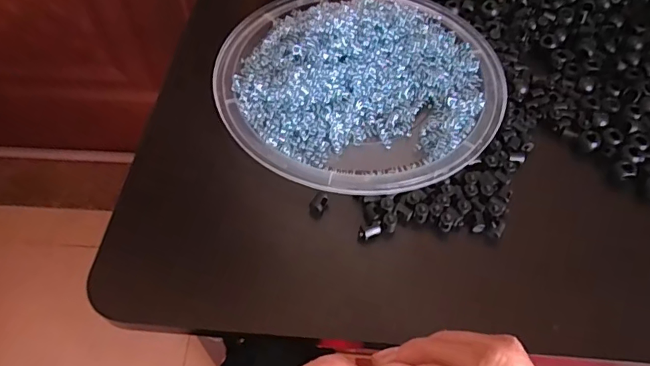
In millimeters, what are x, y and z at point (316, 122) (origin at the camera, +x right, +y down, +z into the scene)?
(-6, -48, 382)

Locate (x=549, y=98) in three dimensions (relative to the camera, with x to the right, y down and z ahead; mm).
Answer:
(189, -71, 406)

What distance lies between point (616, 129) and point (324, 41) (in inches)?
9.61

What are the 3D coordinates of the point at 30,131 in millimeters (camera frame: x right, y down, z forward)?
(-762, -134, 1284)

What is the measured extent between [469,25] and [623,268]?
11.56 inches

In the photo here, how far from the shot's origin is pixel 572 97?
16.00 inches

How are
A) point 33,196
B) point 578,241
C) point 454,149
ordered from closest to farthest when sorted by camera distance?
point 454,149, point 578,241, point 33,196

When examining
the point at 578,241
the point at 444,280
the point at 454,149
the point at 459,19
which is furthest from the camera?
the point at 444,280

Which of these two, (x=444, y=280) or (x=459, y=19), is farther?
(x=444, y=280)

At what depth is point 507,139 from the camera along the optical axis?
38.1 cm

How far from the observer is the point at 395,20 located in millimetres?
424

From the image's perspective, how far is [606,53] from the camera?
0.433 m

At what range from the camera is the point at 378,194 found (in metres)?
0.346

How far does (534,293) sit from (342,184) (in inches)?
12.76

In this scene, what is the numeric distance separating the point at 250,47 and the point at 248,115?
0.084 metres

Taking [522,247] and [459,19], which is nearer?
[459,19]

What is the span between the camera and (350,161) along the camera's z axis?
37.0 cm

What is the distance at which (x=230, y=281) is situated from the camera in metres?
0.586

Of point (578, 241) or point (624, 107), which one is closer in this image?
point (624, 107)

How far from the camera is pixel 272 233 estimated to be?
0.610 metres

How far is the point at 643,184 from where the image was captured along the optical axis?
0.360 m

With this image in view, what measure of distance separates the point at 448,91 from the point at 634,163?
15.1 centimetres

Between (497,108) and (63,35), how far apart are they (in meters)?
0.938
